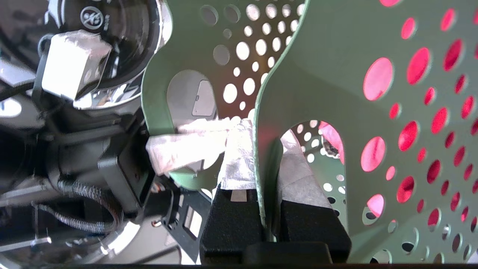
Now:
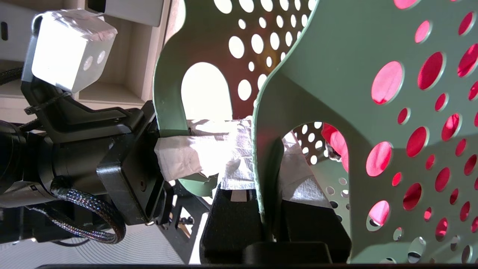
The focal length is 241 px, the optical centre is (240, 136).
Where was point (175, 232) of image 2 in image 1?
[182, 232]
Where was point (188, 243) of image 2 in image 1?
[195, 241]
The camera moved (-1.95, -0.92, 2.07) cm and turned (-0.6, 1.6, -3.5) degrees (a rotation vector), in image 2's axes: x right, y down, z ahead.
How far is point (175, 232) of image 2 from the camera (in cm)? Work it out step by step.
In image 1: (182, 232)
Lens distortion: small
With the camera's turn undone = (182, 232) rotated by (0.6, -1.6, 3.5) degrees = (169, 226)
Disparity in x = 169 − 175 = -6 px, too small to triangulate
Depth ≈ 54.7 cm
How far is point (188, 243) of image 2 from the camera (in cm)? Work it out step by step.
In image 1: (195, 241)
Lens distortion: small
With the camera's turn undone = (195, 241) rotated by (0.6, -1.6, 3.5) degrees = (182, 235)
Disparity in y = 235 − 243 = -8 px, too small to triangulate
Depth ≈ 52.3 cm
